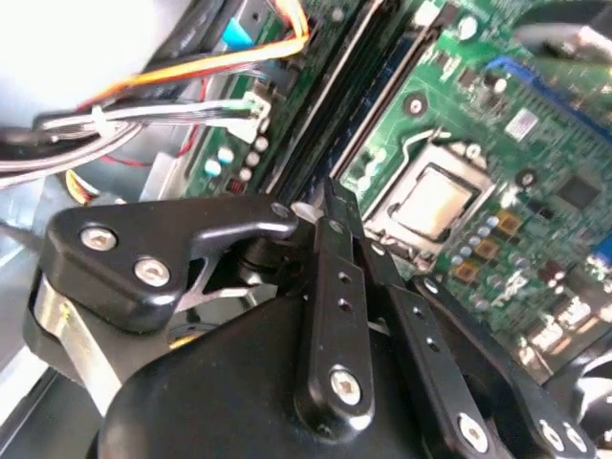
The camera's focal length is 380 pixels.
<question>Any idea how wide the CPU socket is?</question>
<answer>5.8 cm.</answer>
